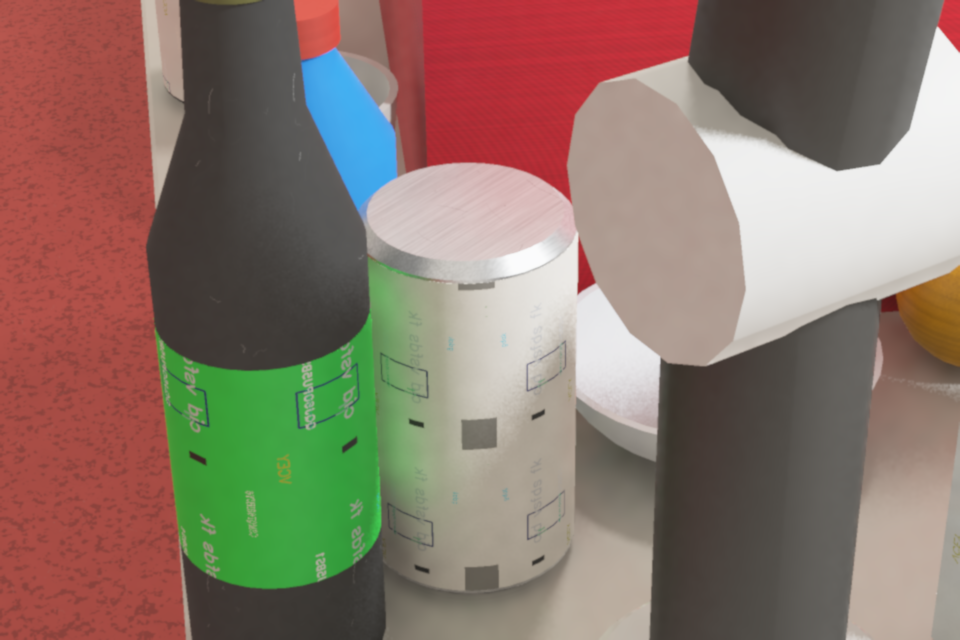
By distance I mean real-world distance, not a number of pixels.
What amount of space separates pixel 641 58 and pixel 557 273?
0.478 ft

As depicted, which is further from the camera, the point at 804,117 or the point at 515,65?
the point at 515,65

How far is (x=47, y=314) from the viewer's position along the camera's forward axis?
6.499ft

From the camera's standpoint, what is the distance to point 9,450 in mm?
1798

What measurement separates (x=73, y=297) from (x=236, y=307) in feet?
4.904

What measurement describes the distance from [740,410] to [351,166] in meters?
0.204

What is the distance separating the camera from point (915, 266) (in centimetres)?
47.8

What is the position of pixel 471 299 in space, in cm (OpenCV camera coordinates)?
(-0.2, -0.6, 59.3)

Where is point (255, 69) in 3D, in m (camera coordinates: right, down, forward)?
(-0.057, -0.063, 0.527)

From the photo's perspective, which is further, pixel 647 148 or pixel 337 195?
pixel 337 195

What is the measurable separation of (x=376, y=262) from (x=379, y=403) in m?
0.050

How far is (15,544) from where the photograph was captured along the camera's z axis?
1690 mm

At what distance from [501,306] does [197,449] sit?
95 mm

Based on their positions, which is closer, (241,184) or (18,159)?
(241,184)

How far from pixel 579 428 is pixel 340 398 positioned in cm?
17.3

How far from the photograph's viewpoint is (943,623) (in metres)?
0.627

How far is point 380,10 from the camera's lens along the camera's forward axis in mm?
1028

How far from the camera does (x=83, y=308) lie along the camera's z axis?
78.31 inches

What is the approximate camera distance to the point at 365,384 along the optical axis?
585 mm

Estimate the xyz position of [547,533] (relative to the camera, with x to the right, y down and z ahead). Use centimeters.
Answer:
(2.1, 6.6, 65.1)

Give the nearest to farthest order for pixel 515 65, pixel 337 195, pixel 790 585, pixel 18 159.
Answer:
pixel 790 585 → pixel 337 195 → pixel 515 65 → pixel 18 159

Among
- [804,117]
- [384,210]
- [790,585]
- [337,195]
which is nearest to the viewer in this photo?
[804,117]

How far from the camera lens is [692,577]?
1.727ft
